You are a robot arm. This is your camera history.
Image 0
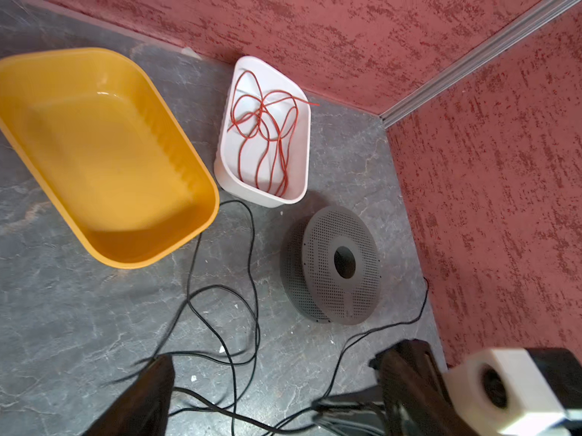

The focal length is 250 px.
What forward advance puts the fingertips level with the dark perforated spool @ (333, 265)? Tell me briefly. Roughly 29.9 cm ahead of the tips.
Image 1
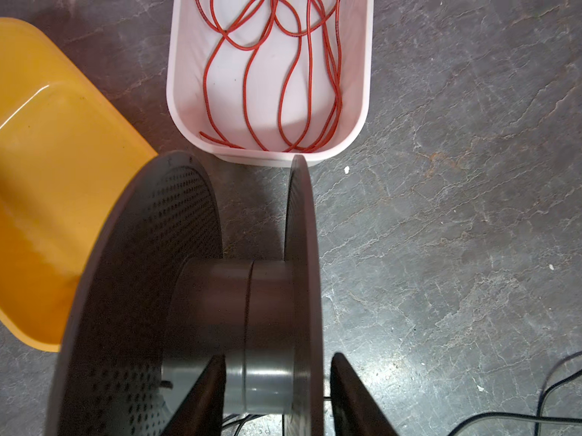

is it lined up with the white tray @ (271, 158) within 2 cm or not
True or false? false
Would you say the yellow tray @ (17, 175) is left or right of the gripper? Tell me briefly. Looks like left.
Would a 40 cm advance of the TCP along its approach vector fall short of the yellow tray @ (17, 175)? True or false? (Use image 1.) false
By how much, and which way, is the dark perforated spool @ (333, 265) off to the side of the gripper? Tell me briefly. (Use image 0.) Should be 10.1 cm to the right.
